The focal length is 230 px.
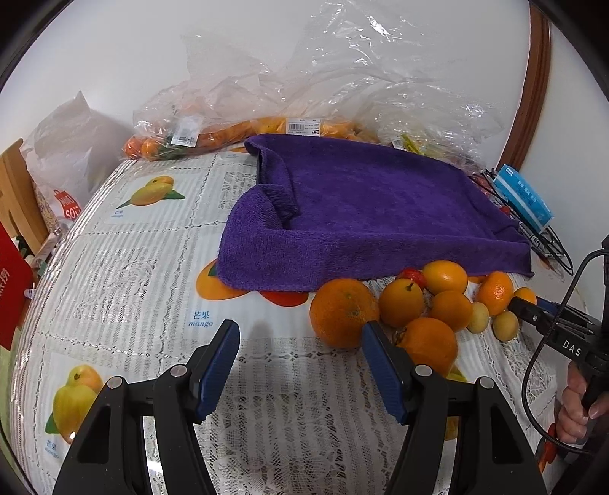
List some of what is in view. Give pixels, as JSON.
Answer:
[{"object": "black cable", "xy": [549, 332]}]

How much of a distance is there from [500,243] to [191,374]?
0.28 metres

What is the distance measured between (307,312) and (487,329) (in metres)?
0.17

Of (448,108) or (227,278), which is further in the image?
(448,108)

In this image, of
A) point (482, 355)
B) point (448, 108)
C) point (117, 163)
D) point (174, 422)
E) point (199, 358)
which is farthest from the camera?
point (117, 163)

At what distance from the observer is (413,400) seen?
6.1 cm

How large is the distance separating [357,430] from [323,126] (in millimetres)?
387

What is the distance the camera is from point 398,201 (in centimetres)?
26.1

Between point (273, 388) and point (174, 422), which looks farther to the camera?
point (273, 388)

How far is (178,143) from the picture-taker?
0.26 metres

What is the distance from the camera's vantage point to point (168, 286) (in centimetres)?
15.2

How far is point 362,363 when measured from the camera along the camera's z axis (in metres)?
0.13

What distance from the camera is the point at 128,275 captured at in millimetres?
152

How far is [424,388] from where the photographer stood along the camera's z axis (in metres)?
0.06

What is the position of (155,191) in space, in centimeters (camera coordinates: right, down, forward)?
(-17.2, -8.6, 22.8)

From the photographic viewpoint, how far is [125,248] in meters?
0.17

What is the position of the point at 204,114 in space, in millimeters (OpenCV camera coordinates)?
(-133, -206, 254)

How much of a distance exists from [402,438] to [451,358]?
0.06m
